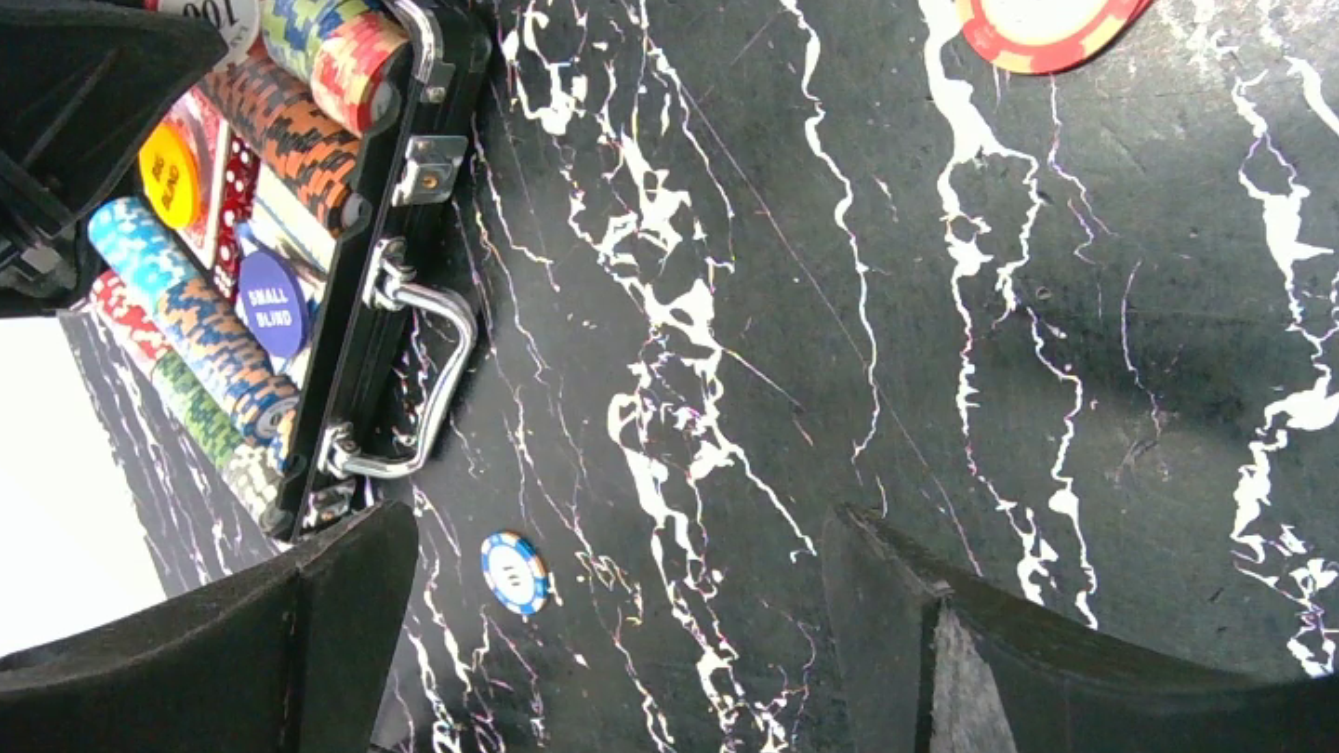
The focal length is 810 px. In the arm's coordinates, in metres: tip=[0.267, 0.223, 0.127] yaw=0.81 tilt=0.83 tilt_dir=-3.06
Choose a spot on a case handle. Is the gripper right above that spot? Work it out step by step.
Case handle: at (413, 389)
Going straight down, the gripper lands at: (870, 377)
Gap right in the picture ≈ -0.216 m
Gap up in the picture ≈ -0.046 m
Picture right, in the arm's axes = (cos(yaw), sin(yaw)) = (cos(0.81), sin(0.81)) = (0.689, 0.724)
Picture up, in the arm's axes = (-sin(yaw), cos(yaw)) = (-0.724, 0.689)
Move = gap right × picture right + gap up × picture up = -0.216 × (0.689, 0.724) + (-0.046) × (-0.724, 0.689) = (-0.116, -0.188) m
Goal = tip + move = (0.267, 0.223) + (-0.116, -0.188) = (0.151, 0.035) m
Length of the move = √((-0.116)² + (-0.188)²) = 0.221 m
Lined up (within 0.02 m)? 0.221 ≥ 0.02, so no
